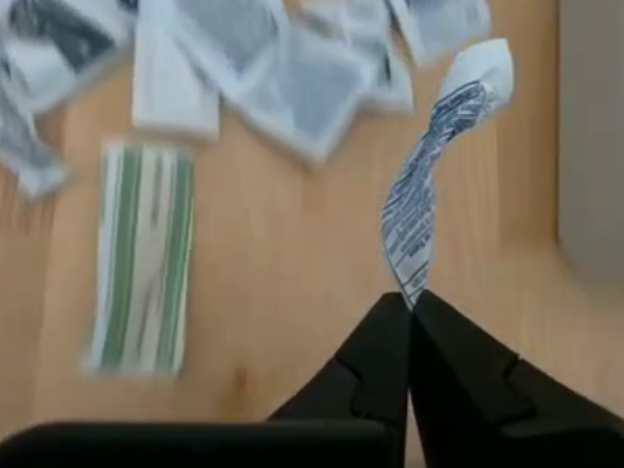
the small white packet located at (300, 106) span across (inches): 1.6
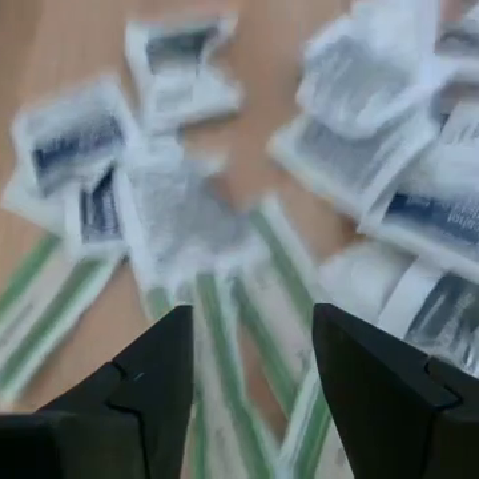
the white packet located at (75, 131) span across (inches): 1.9
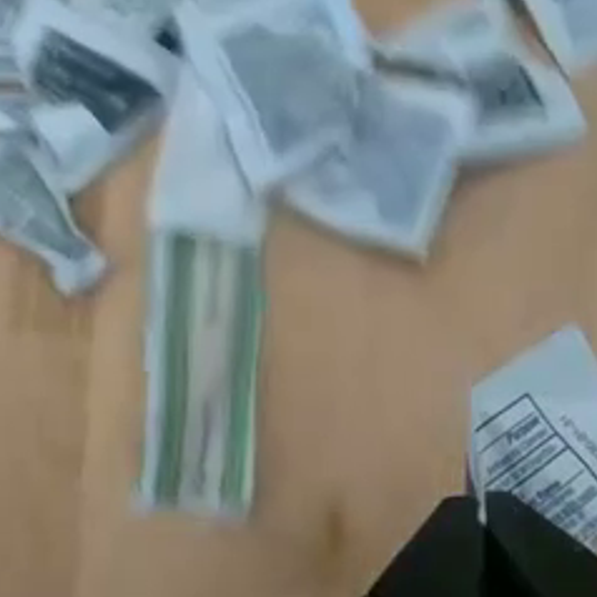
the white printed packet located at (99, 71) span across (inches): 1.5
